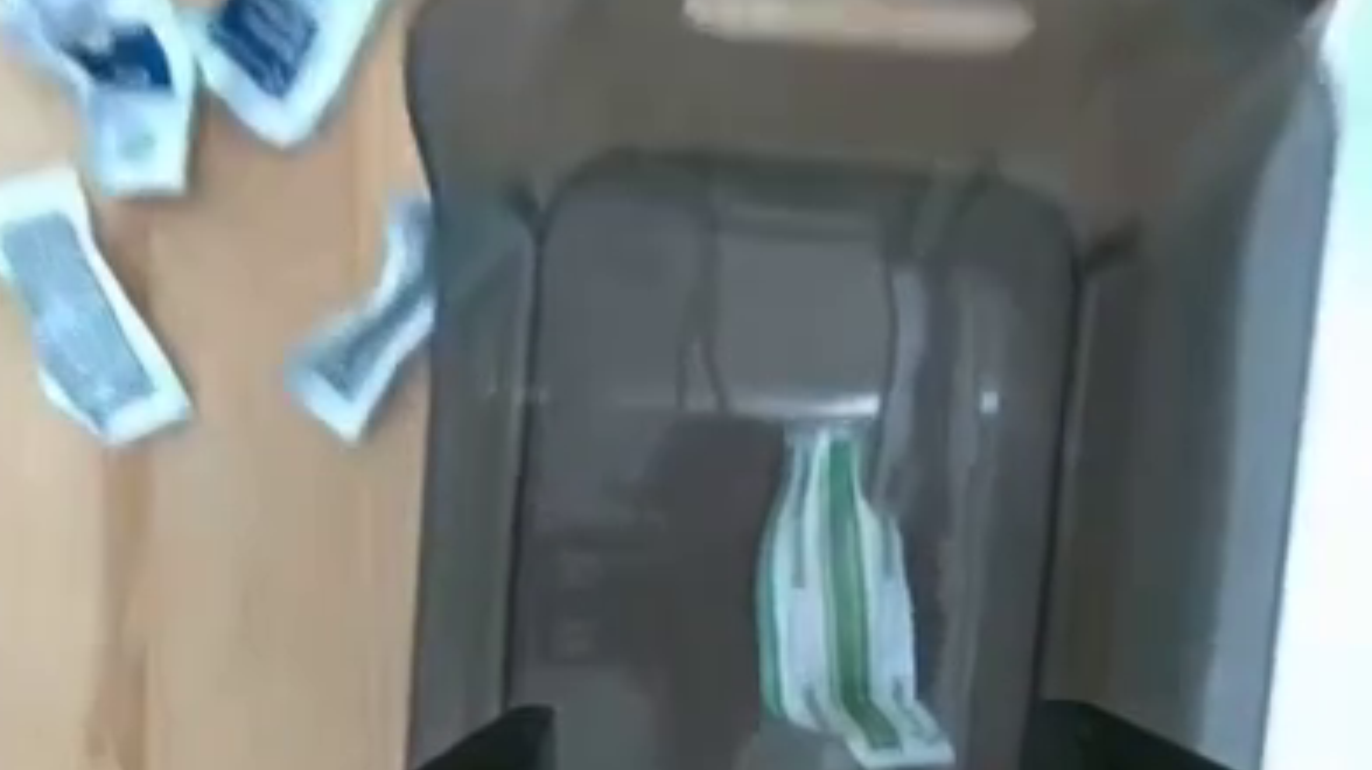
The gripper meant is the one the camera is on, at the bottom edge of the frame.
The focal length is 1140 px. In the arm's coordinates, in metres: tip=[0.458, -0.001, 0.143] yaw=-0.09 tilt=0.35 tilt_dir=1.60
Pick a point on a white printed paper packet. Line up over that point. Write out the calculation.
White printed paper packet: at (834, 614)
Going straight down, the gripper lands at: (751, 628)
Offset right in the image ≈ 0.018 m
Offset up in the image ≈ 0.004 m
Image right, in the arm's axes = (cos(yaw), sin(yaw)) = (cos(-0.09), sin(-0.09)) = (0.996, -0.090)
Image up, in the arm's axes = (-sin(yaw), cos(yaw)) = (0.090, 0.996)
Move = offset right × image right + offset up × image up = 0.018 × (0.996, -0.090) + 0.004 × (0.090, 0.996) = (0.018, 0.002) m
New position = tip + move = (0.458, -0.001) + (0.018, 0.002) = (0.476, 0.001) m
Length of the move = √(0.018² + 0.002²) = 0.018 m
Lined up to begin with (within 0.02 m)? 0.018 < 0.02, so yes
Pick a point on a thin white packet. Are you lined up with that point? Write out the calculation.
Thin white packet: at (351, 355)
Going straight down, the gripper lands at: (751, 628)
Offset right in the image ≈ -0.089 m
Offset up in the image ≈ 0.059 m
Image right, in the arm's axes = (cos(yaw), sin(yaw)) = (cos(-0.09), sin(-0.09)) = (0.996, -0.090)
Image up, in the arm's axes = (-sin(yaw), cos(yaw)) = (0.090, 0.996)
Move = offset right × image right + offset up × image up = -0.089 × (0.996, -0.090) + 0.059 × (0.090, 0.996) = (-0.083, 0.067) m
New position = tip + move = (0.458, -0.001) + (-0.083, 0.067) = (0.375, 0.066) m
Length of the move = √((-0.083)² + 0.067²) = 0.107 m
Lined up (within 0.02 m)? 0.107 ≥ 0.02, so no
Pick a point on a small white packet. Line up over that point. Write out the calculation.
Small white packet: at (110, 383)
Going straight down, the gripper lands at: (751, 628)
Offset right in the image ≈ -0.142 m
Offset up in the image ≈ 0.053 m
Image right, in the arm's axes = (cos(yaw), sin(yaw)) = (cos(-0.09), sin(-0.09)) = (0.996, -0.090)
Image up, in the arm's axes = (-sin(yaw), cos(yaw)) = (0.090, 0.996)
Move = offset right × image right + offset up × image up = -0.142 × (0.996, -0.090) + 0.053 × (0.090, 0.996) = (-0.137, 0.066) m
New position = tip + move = (0.458, -0.001) + (-0.137, 0.066) = (0.321, 0.065) m
Length of the move = √((-0.137)² + 0.066²) = 0.152 m
Lined up to begin with (within 0.02 m)? 0.152 ≥ 0.02, so no
